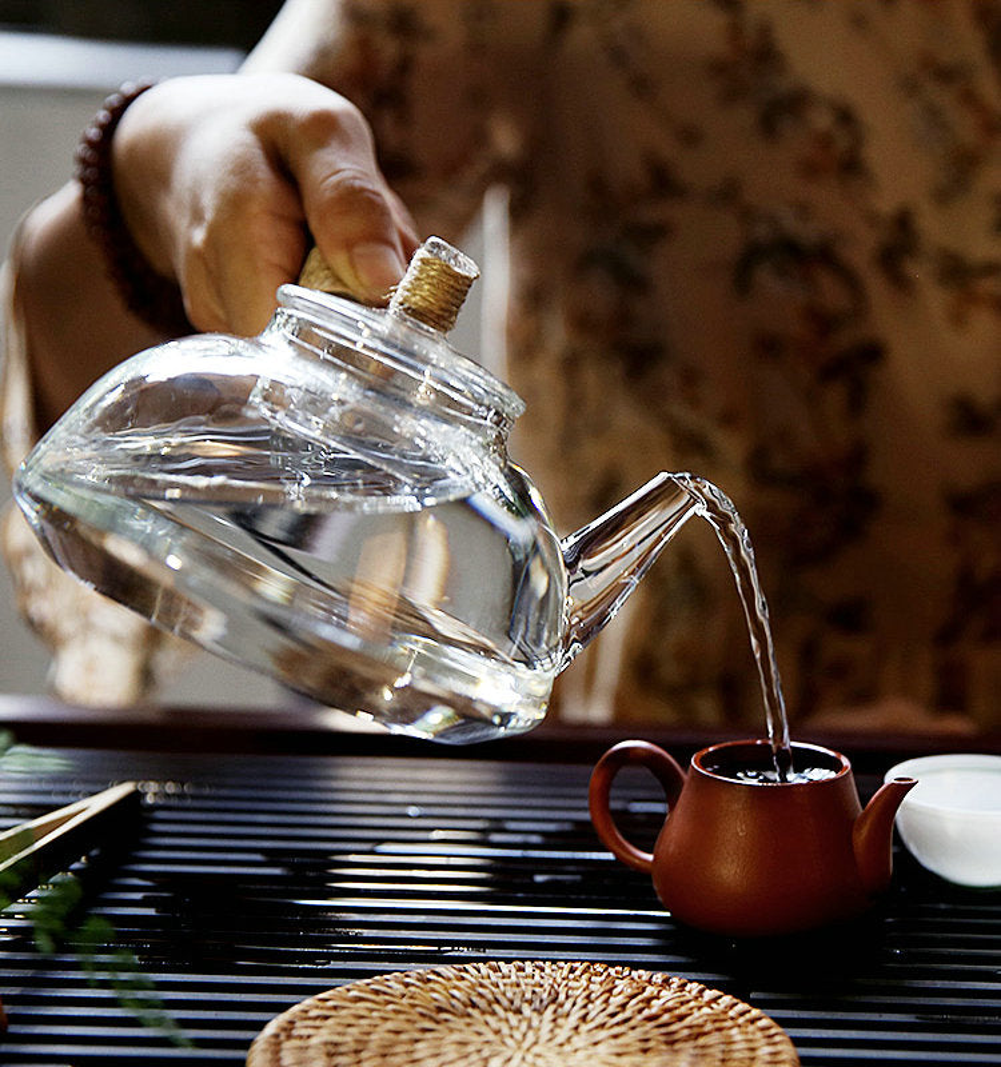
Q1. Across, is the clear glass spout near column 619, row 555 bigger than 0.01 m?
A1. yes

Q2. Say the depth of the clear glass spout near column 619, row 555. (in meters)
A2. 0.578 m

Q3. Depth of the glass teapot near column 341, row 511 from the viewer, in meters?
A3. 0.508 m

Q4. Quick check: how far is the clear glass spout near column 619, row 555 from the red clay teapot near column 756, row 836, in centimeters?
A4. 9.1 cm

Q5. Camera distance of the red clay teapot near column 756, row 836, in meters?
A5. 0.589 m

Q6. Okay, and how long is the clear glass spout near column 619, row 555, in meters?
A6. 0.062 m

